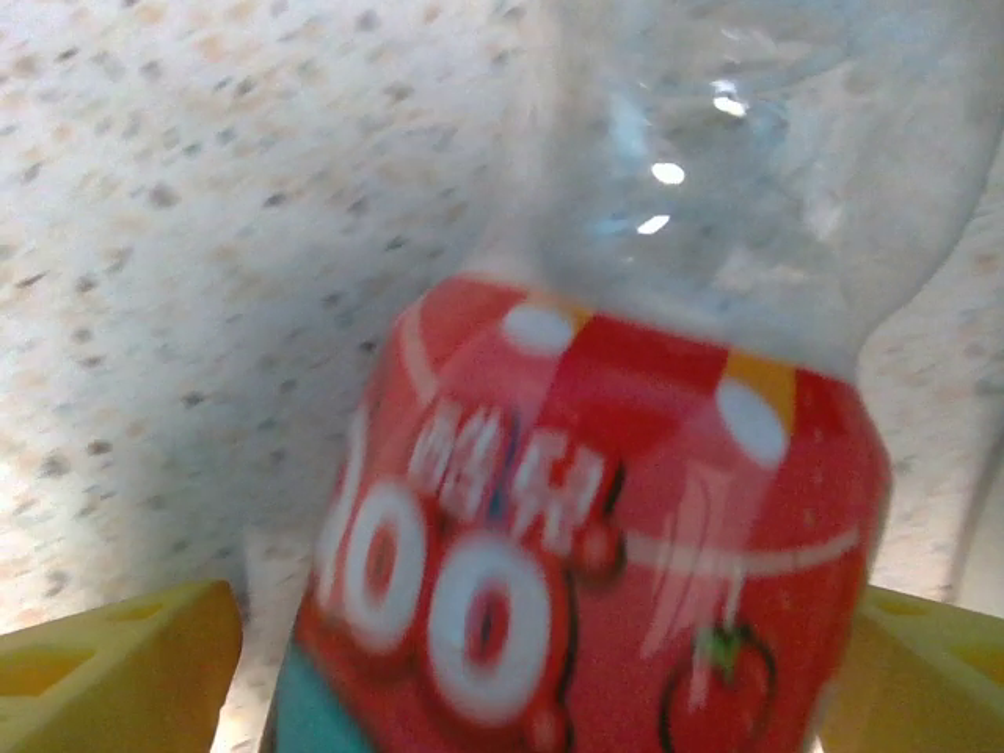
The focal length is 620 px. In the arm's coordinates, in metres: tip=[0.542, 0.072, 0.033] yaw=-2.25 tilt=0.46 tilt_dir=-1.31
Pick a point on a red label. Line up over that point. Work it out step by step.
Red label: at (601, 526)
Going straight down, the gripper lands at: (513, 610)
Offset right in the picture ≈ -0.001 m
Offset up in the picture ≈ 0.024 m
Picture right, in the arm's axes = (cos(yaw), sin(yaw)) = (cos(-2.25), sin(-2.25)) = (-0.628, -0.778)
Picture up, in the arm's axes = (-sin(yaw), cos(yaw)) = (0.778, -0.628)
Move = offset right × picture right + offset up × picture up = -0.001 × (-0.628, -0.778) + 0.024 × (0.778, -0.628) = (0.019, -0.014) m
Goal = tip + move = (0.542, 0.072) + (0.019, -0.014) = (0.561, 0.058) m
Length of the move = √(0.019² + (-0.014)²) = 0.024 m
Lined up before moving (within 0.02 m)? 0.024 ≥ 0.02, so no
